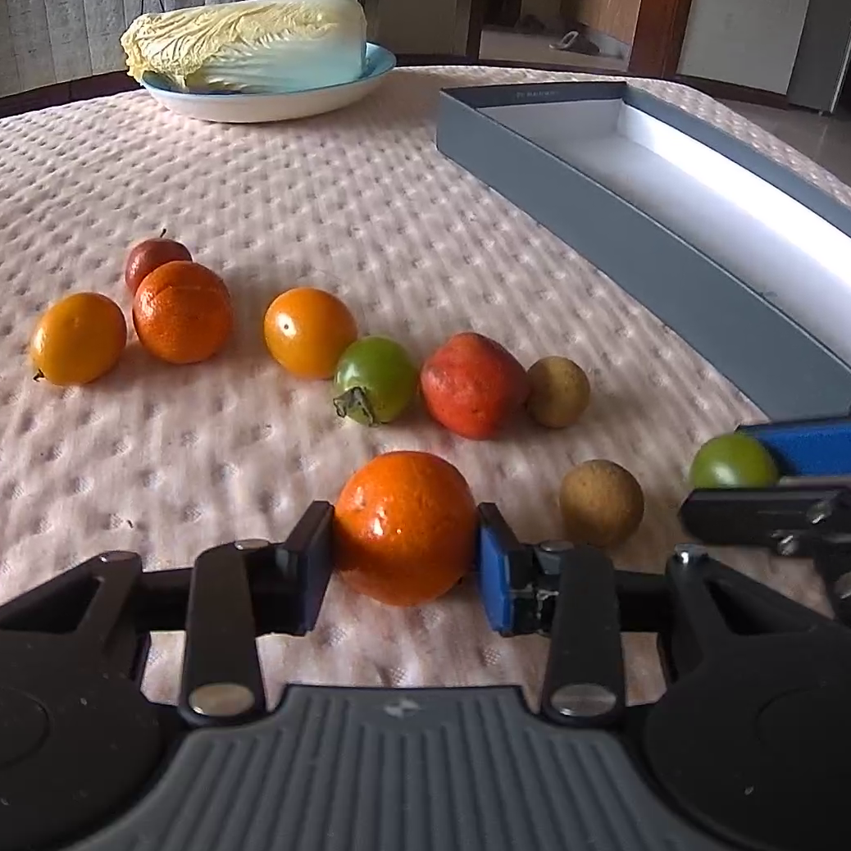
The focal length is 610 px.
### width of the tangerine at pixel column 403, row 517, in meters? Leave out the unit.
0.033

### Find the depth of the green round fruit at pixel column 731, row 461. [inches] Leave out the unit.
6.4

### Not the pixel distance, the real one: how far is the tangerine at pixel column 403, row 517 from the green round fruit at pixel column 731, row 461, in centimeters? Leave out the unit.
10.2

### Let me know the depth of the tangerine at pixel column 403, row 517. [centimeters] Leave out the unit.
13.2

